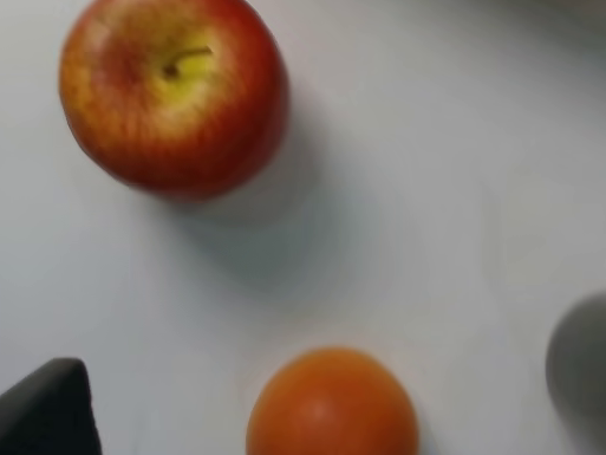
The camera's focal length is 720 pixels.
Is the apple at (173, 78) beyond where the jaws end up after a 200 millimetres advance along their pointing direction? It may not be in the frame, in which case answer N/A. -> No
